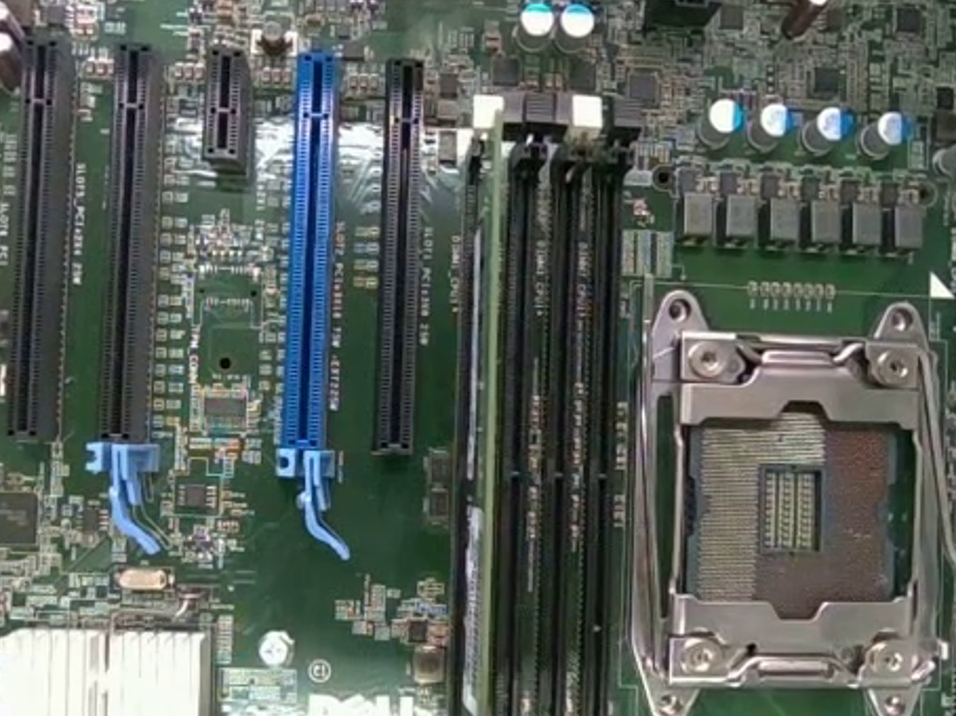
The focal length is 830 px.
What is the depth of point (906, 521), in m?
0.201
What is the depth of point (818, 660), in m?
0.196
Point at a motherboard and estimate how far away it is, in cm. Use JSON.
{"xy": [337, 340], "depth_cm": 19.5}
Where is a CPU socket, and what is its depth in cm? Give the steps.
Location: (792, 523)
Endpoints: (797, 686), (801, 337)
Size in pixels = sqrt((801 - 797)**2 + (686 - 337)**2) = 349 px
True size ~ 8.3 cm
Depth = focal length * true size / size in pixels = 830 * 8.3 / 349 = 19.7 cm
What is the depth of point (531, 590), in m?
0.195
